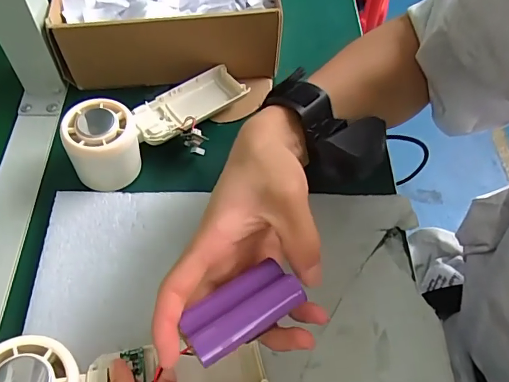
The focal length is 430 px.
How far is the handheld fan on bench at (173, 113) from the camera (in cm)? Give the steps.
Edges: (74, 171), (245, 85)
Real span: about 15.8 cm
Span in the image = sqrt((245 - 74)^2 + (171 - 85)^2) = 191 px
Distance = focal length * real span / span in the image = 430 * 15.8 / 191 = 35.6 cm
